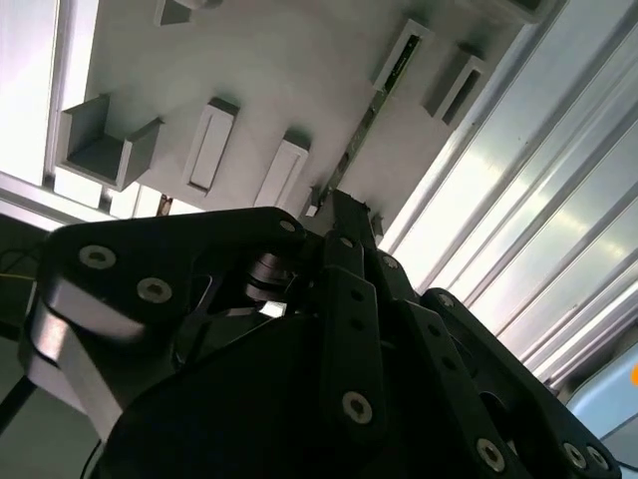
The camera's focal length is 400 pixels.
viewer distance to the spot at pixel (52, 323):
2.9 inches
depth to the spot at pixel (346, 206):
6.2 inches
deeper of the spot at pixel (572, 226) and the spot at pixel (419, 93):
the spot at pixel (572, 226)
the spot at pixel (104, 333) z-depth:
2.8 inches
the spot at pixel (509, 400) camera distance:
3.8 inches
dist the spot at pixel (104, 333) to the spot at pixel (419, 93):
8.1 inches
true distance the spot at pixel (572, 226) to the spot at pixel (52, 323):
11.9 inches
